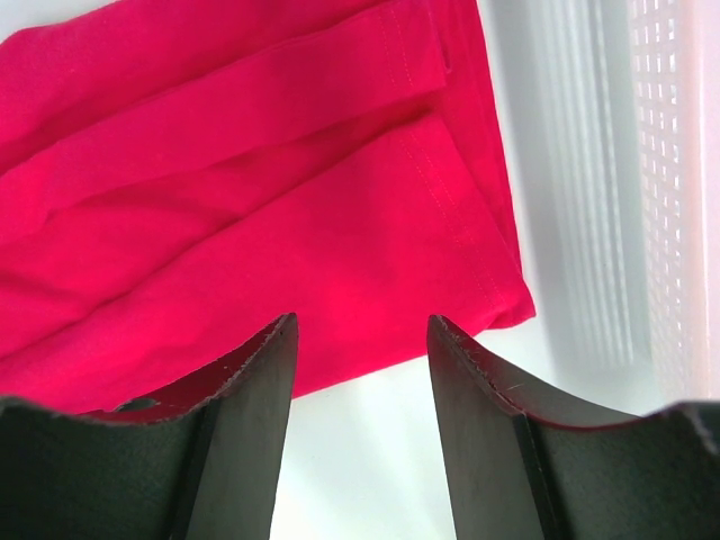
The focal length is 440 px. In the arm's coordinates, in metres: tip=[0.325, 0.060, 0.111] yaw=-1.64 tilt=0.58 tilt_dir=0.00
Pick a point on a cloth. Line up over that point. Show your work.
Cloth: at (221, 165)
Spot straight below the gripper: (371, 255)
Offset right in the image ≈ -0.074 m
Offset up in the image ≈ 0.046 m
Image right, in the arm's axes = (cos(yaw), sin(yaw)) = (cos(-1.64), sin(-1.64)) = (-0.069, -0.998)
Image up, in the arm's axes = (-sin(yaw), cos(yaw)) = (0.998, -0.069)
Move = offset right × image right + offset up × image up = -0.074 × (-0.069, -0.998) + 0.046 × (0.998, -0.069) = (0.051, 0.071) m
Target = tip + move = (0.325, 0.060) + (0.051, 0.071) = (0.376, 0.131) m
Distance to move = √(0.051² + 0.071²) = 0.087 m
Lined up already (within 0.02 m)? 0.087 ≥ 0.02, so no
